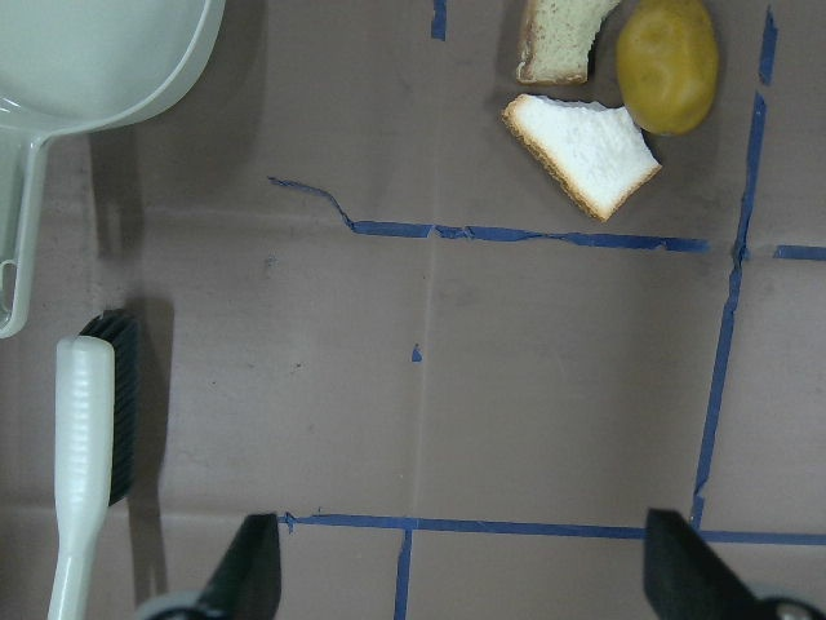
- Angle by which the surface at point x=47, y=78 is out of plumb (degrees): 89
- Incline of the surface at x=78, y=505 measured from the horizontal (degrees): 4
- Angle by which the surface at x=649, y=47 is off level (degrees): 30
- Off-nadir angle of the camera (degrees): 11
